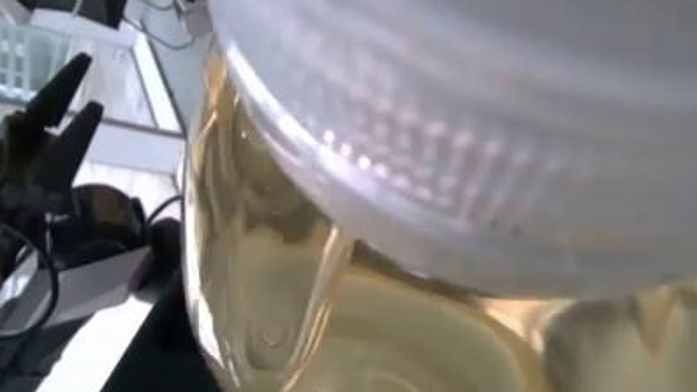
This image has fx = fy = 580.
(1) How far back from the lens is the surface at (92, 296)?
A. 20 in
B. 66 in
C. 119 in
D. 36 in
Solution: A
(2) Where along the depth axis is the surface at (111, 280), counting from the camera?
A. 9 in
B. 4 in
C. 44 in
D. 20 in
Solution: D
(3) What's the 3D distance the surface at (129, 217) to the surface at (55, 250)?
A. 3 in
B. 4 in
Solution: A
